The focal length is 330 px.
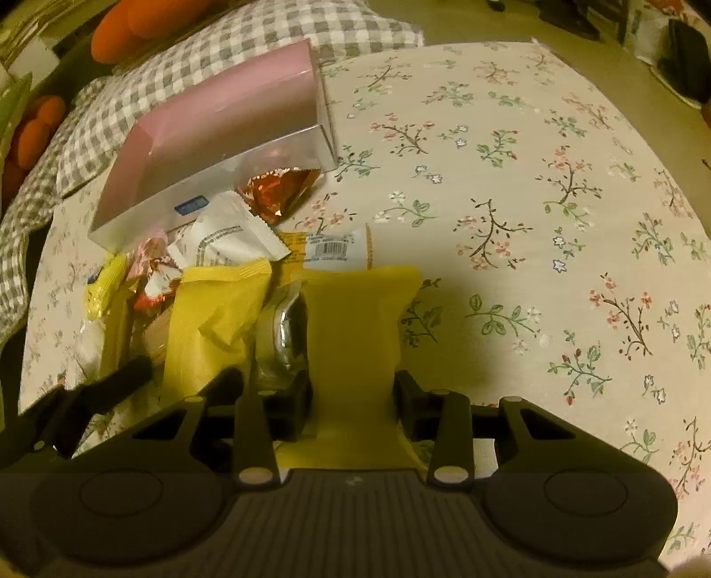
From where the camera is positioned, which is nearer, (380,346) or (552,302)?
(380,346)

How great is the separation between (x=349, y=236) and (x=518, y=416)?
0.516 ft

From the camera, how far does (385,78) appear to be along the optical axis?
0.942ft

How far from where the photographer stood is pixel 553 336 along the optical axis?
0.165 meters

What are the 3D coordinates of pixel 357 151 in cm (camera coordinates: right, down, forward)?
(0.5, -12.3, 25.0)

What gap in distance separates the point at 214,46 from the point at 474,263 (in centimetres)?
41.6

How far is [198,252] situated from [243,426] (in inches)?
5.93

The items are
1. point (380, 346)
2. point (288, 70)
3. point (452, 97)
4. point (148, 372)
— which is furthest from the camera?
point (288, 70)

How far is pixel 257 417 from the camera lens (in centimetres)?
7.7

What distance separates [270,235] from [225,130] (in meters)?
0.203

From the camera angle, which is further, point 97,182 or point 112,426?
point 97,182

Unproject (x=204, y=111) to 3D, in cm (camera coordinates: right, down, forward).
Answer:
(-18.9, -24.5, 34.3)

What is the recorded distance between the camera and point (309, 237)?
0.686 ft

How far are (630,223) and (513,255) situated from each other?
11.1cm

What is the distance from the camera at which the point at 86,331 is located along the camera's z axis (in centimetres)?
23.6

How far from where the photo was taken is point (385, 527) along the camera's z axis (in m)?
0.043

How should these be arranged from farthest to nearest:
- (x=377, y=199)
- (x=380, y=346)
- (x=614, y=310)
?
(x=377, y=199), (x=614, y=310), (x=380, y=346)

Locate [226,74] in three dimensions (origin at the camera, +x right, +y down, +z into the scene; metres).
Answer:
(-0.151, -0.275, 0.308)

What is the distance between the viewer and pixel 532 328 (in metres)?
0.170

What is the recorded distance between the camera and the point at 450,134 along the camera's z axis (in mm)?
238

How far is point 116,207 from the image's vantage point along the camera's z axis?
0.934 feet

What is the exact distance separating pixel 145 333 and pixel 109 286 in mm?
72

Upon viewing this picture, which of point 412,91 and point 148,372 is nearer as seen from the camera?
point 148,372
